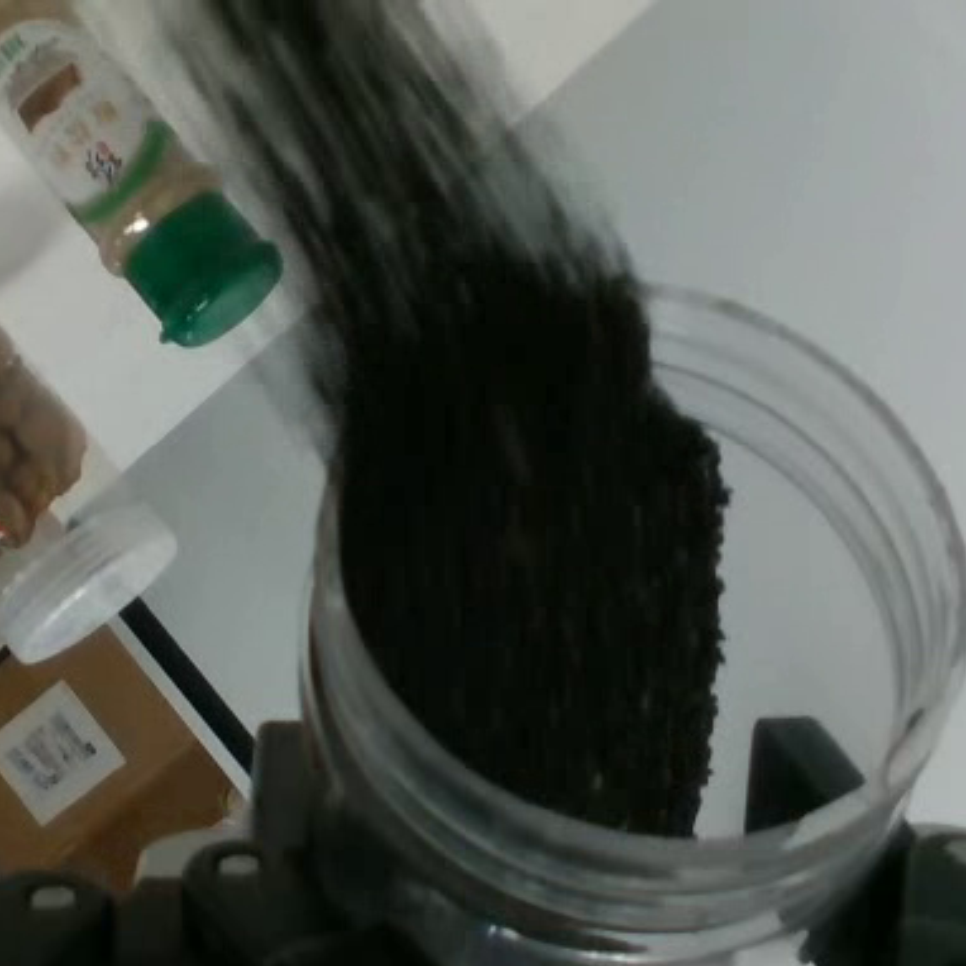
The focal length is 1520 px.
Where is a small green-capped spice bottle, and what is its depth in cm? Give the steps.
Location: (155, 208)
Endpoints: (58, 195), (158, 114)
Size in pixels = √((158 − 58)² + (195 − 114)²) = 129 px
Real size ≈ 3.3 cm
Depth = focal length × real size / size in pixels = 1520 × 3.3 / 129 = 38.9 cm
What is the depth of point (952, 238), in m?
0.910
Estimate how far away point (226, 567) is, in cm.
110.3
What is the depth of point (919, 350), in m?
0.916
